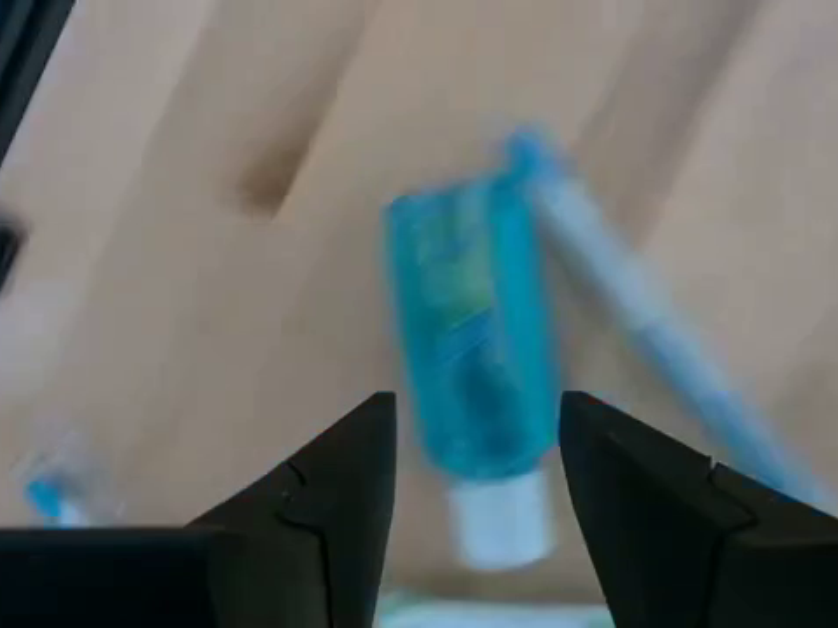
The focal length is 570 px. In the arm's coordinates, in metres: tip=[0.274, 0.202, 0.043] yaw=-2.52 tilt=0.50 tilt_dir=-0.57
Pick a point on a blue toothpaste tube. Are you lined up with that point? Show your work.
Blue toothpaste tube: at (465, 341)
Where the gripper would land: (494, 404)
Offset right in the image ~ -0.006 m
Offset up in the image ~ 0.017 m
Image right, in the arm's axes = (cos(yaw), sin(yaw)) = (cos(-2.52), sin(-2.52)) = (-0.813, -0.582)
Image up, in the arm's axes = (-sin(yaw), cos(yaw)) = (0.582, -0.813)
Move = offset right * image right + offset up * image up = -0.006 * (-0.813, -0.582) + 0.017 * (0.582, -0.813) = (0.015, -0.010) m
Goal = tip + move = (0.274, 0.202) + (0.015, -0.010) = (0.289, 0.192) m
Distance to move = sqrt(0.015**2 + (-0.010)**2) = 0.018 m
Lined up (within 0.02 m)? 0.018 < 0.02, so yes
